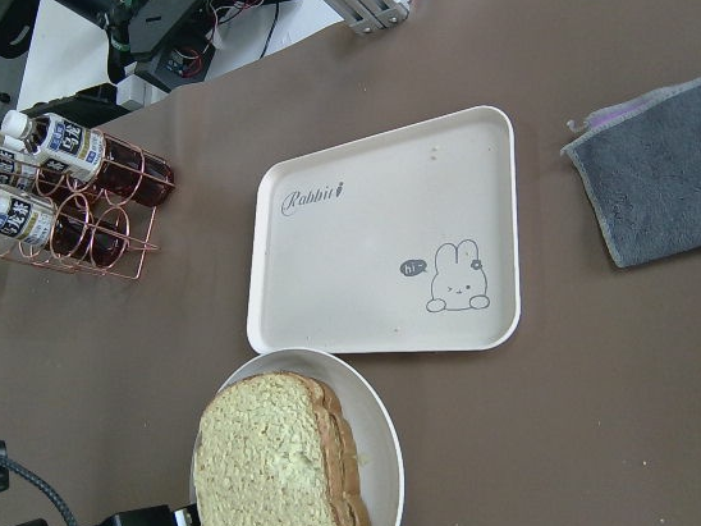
Which is nearer to the camera, would you say: pixel [402, 330] or pixel [585, 498]?
=> pixel [585, 498]
Is pixel [480, 87] nearer the camera than pixel [87, 4] is? Return a boolean.
=> true
Judge whether pixel [653, 344] lies more than 36 in away from the camera. Return a boolean.
=> false
What's the distance from my viewpoint to pixel [663, 380]?
=> 16.5 in
the camera and pixel [598, 127] more than 40 in apart? Return a boolean.
=> false
Let me check the distance from pixel [480, 87] to pixel [598, 127].
=> 4.9 in
What's the spatial distance between pixel [87, 4] and pixel [653, 344]?
=> 46.3 in
